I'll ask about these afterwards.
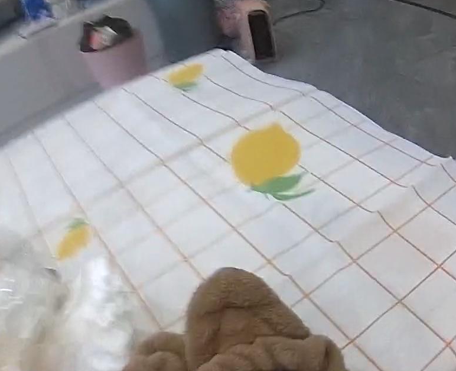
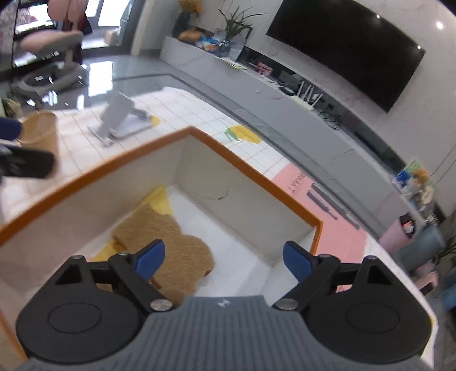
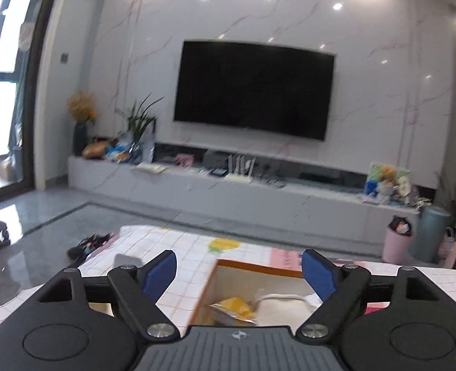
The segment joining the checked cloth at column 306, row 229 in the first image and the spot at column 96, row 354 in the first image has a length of 19.3 cm.
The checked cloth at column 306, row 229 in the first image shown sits 35.4 cm from the camera.
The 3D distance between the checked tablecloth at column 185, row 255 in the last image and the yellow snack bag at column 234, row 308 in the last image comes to 29.8 cm.
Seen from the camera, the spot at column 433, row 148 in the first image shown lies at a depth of 108.7 cm.
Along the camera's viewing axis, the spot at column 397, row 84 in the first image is 136.7 cm out.
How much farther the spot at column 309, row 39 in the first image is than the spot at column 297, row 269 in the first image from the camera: 142.1 cm.
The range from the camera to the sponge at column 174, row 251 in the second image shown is 22.9 cm.
